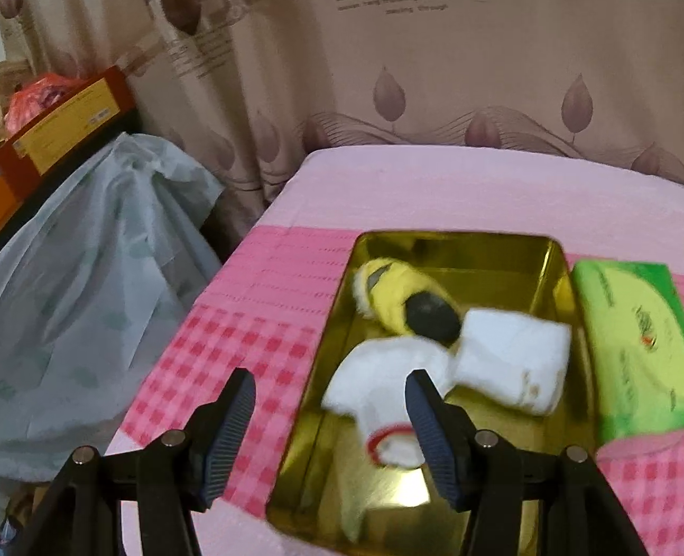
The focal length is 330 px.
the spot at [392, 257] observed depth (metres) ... 0.282
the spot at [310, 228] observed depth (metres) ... 0.378
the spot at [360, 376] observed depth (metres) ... 0.193
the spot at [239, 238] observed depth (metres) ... 0.832
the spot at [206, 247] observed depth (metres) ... 0.798
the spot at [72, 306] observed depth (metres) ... 0.495
